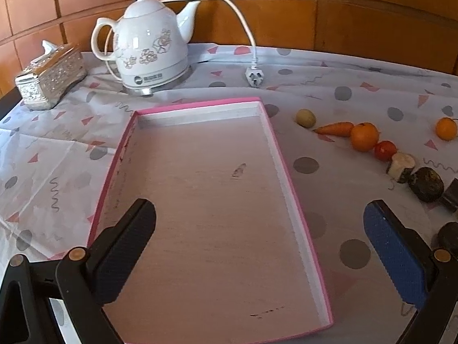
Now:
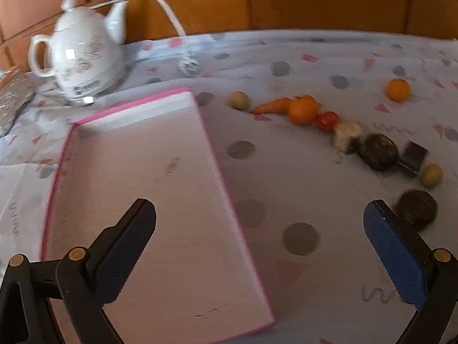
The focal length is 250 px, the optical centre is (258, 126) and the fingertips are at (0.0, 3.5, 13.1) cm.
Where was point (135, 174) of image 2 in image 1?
[199, 173]
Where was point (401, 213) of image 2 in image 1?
[441, 240]
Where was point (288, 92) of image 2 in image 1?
[350, 117]
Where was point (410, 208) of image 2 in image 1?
[449, 238]
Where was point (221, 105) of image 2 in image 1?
[288, 119]
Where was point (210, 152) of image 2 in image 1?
[281, 163]
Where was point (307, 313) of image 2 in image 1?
[354, 322]
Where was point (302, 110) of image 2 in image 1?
[364, 136]
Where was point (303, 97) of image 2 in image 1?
[366, 124]
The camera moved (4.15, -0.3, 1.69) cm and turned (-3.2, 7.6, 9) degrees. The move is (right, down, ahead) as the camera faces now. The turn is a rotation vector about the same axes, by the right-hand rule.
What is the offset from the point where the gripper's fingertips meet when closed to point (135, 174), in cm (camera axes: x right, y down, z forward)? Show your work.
Match in image 1: (199, 173)
Lens distortion: too large to triangulate
Depth ≈ 24.8 cm
Right of the camera ≈ -13.6 cm
Down from the camera ≈ 5.4 cm
From the fingertips = (right, down, depth) - fingertips = (-13.6, 5.4, 24.8) - (0.0, 3.5, 13.1) = (-13.6, 1.9, 11.7) cm
Would the fingertips close on that exact spot? no
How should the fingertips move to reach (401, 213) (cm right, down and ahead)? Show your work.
Match in image 1: (441, 240)
Lens distortion: too large to triangulate
Depth ≈ 18.8 cm
Right of the camera ≈ 12.8 cm
Down from the camera ≈ 7.8 cm
From the fingertips = (right, down, depth) - fingertips = (12.8, 7.8, 18.8) - (0.0, 3.5, 13.1) = (12.8, 4.3, 5.7) cm
Would the fingertips close on that exact spot? no
